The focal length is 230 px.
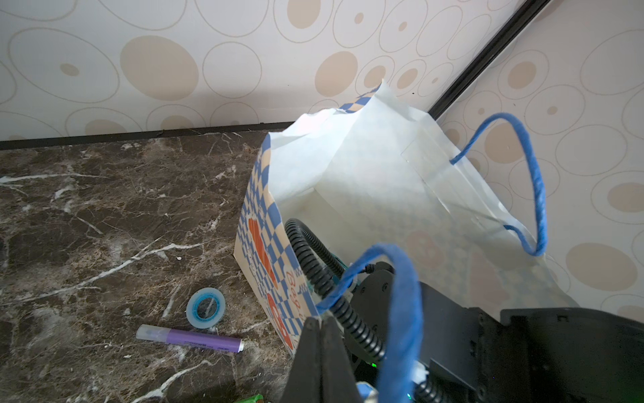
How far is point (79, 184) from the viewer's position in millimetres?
342

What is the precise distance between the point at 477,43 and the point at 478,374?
73.8cm

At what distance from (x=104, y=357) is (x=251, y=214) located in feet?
0.875

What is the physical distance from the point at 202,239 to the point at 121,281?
10.9 cm

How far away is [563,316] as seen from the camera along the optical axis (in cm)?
12.7

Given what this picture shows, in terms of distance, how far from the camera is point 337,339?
7.8 cm

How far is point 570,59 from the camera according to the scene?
497mm

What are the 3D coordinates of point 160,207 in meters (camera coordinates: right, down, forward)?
(-0.258, 0.009, 0.365)

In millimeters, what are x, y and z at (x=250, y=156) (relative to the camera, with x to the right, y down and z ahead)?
(-142, -85, 458)

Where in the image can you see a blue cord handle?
(401, 296)

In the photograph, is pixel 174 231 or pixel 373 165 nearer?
pixel 373 165

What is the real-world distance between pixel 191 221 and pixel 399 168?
1.093 feet

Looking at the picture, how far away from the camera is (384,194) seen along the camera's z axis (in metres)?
0.336

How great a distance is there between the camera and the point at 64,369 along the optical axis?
0.848 feet

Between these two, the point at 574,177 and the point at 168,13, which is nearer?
the point at 168,13

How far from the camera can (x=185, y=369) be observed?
0.956 ft

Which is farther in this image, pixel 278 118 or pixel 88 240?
pixel 278 118

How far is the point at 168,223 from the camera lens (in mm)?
358
